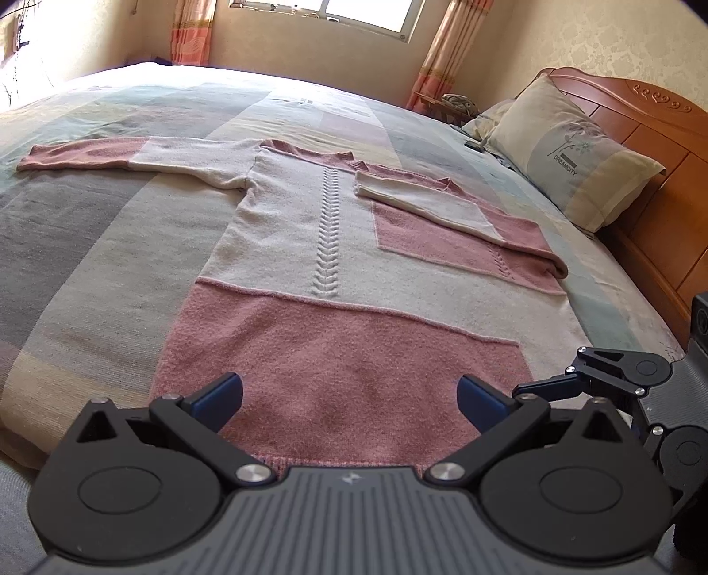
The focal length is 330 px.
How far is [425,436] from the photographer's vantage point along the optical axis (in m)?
0.20

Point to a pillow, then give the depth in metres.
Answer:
[571, 155], 0.775 metres

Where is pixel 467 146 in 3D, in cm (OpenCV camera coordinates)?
(45.4, -59.9, 114.1)

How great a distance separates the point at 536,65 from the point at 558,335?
2100mm

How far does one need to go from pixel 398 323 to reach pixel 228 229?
0.569ft

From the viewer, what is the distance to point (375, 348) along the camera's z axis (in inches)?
9.45

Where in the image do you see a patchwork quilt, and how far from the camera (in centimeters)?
[89,248], 22.7 centimeters

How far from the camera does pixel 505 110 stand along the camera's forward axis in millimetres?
1333

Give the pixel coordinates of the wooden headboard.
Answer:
(659, 133)

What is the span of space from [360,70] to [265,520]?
8.833ft

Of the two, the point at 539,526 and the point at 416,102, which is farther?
the point at 416,102

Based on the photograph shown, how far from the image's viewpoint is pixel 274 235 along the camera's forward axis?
31.0cm

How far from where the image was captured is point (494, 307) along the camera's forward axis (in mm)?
329

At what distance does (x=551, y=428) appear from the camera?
0.08 meters

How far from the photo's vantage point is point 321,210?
1.218 feet

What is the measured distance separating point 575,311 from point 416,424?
0.35m

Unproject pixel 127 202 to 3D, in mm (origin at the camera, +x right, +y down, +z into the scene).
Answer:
(-238, -102, 282)

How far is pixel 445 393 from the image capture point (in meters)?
0.23

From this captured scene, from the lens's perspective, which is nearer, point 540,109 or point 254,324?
point 254,324
